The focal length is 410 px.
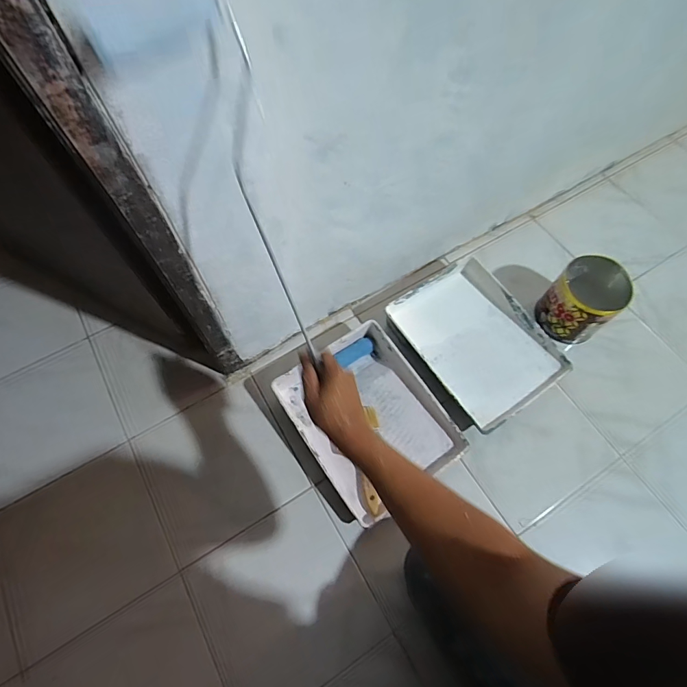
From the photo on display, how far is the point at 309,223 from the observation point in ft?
2.417

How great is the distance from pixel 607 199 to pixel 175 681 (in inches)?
66.69

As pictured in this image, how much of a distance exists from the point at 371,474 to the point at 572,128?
3.414 feet

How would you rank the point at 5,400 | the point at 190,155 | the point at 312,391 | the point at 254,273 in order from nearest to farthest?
the point at 190,155, the point at 312,391, the point at 254,273, the point at 5,400

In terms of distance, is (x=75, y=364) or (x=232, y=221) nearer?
(x=232, y=221)

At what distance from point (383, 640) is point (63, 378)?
0.955 m

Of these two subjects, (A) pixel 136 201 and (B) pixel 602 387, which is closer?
(A) pixel 136 201

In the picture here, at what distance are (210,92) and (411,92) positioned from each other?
31.2 cm

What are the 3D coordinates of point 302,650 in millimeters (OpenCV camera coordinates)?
(-78, 578, 768)

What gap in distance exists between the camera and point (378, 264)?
101.8cm

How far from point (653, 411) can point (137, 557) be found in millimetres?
1264

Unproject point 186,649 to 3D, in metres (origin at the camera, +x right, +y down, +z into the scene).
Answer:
(-0.296, 0.579, 0.771)

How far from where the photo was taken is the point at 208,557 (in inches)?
33.02

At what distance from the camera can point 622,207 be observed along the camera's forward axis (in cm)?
130.5

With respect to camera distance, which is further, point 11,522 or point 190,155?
point 11,522

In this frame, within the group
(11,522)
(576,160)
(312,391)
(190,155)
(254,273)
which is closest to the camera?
(190,155)

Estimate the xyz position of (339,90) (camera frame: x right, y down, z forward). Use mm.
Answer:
(-5, -335, 542)

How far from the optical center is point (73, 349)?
3.491 feet

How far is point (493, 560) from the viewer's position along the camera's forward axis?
1.434ft

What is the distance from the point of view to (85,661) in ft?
2.500

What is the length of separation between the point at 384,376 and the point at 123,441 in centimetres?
63.5

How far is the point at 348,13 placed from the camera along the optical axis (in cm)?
46.8

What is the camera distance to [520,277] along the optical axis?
3.814ft
